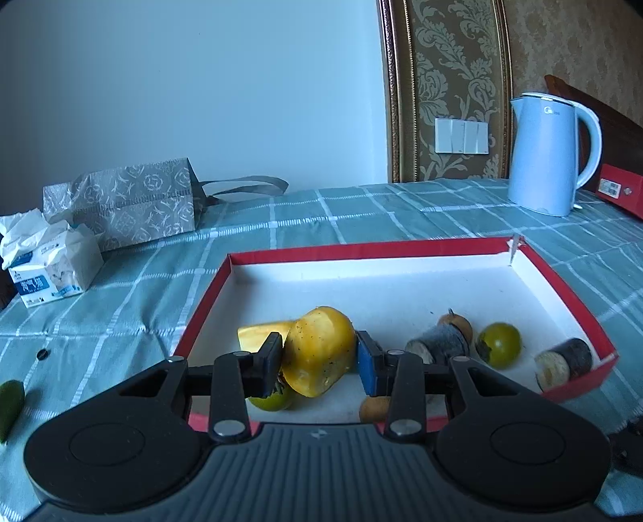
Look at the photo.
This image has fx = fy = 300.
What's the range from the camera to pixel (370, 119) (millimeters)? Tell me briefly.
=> In camera coordinates, pixel (370, 119) has a depth of 669 mm.
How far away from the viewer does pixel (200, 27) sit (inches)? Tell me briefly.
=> The camera sees pixel (200, 27) at a depth of 19.7 in.
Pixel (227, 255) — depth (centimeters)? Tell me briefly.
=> Measured from the camera, pixel (227, 255) is 29.5 cm away.
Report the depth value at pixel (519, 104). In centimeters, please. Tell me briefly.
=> Pixel (519, 104) lies at roughly 42.1 cm from the camera.
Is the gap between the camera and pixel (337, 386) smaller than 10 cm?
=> Nope.
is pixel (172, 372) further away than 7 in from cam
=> Nope.
